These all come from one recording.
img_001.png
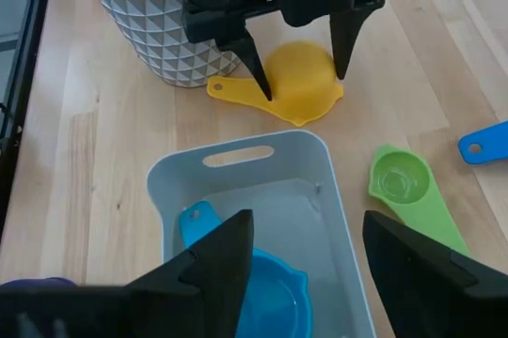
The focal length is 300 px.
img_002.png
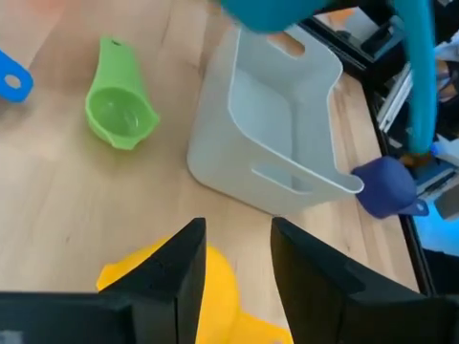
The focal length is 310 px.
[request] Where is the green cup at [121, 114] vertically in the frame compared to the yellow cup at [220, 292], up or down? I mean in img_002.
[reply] up
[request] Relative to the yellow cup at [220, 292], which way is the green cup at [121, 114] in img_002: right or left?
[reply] left
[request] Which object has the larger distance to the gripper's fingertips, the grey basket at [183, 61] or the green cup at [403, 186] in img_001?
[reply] grey basket
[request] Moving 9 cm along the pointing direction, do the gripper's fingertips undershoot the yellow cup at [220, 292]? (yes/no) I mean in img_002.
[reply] No
